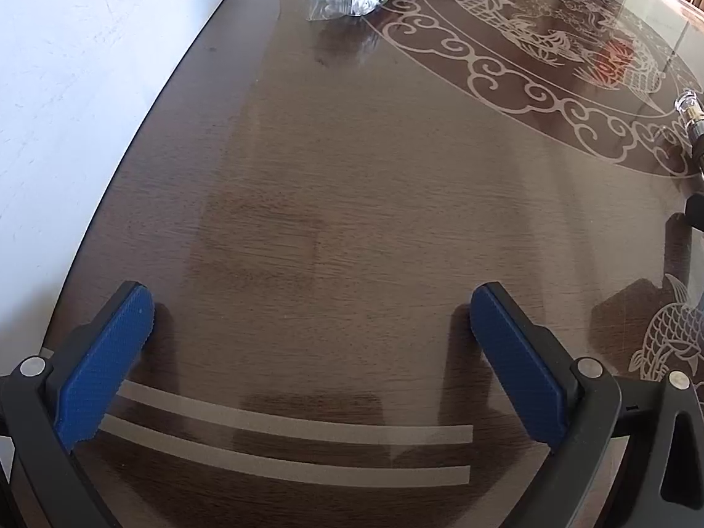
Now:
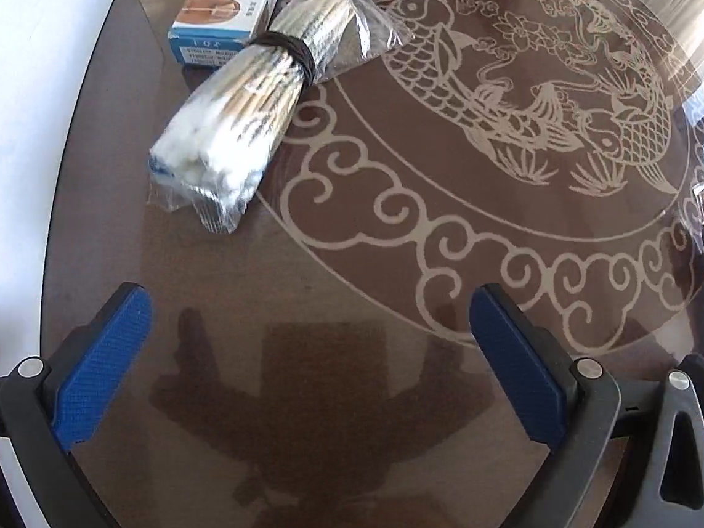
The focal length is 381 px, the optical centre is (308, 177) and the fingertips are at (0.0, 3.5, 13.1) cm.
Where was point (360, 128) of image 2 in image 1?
[434, 14]
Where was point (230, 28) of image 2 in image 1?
out of view
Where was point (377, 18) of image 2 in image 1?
out of view
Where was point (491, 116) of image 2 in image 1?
[519, 31]
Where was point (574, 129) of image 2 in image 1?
[578, 53]
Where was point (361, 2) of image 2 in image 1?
out of view
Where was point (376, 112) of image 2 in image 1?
[445, 11]
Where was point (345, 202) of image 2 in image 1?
[423, 36]
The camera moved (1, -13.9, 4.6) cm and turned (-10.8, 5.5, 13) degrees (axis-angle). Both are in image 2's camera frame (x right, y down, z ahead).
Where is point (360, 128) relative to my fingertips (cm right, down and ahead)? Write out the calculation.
Match in image 1: (434, 14)
Lens distortion: too large to triangulate
Depth ≈ 15.6 cm
Right of the camera = (x − centre x) × depth / focal length = (360 − 308) × 15.6 / 381 = 2.1 cm
Down from the camera = (y − centre y) × depth / focal length = (128 − 177) × 15.6 / 381 = -2.0 cm
Offset = (right, down, depth) − fingertips = (2.1, -2.0, 15.6) − (0.0, 3.5, 13.1) = (2.1, -5.5, 2.5) cm
Between the fingers? no
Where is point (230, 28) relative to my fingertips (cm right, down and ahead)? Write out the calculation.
Match in image 1: out of view, so can't triangulate
Depth ≈ 15.6 cm
Right of the camera ≈ -3.4 cm
Down from the camera ≈ -6.6 cm
Offset = (right, down, depth) − fingertips = (-3.4, -6.6, 15.6) − (0.0, 3.5, 13.1) = (-3.4, -10.1, 2.5) cm
Between the fingers? no
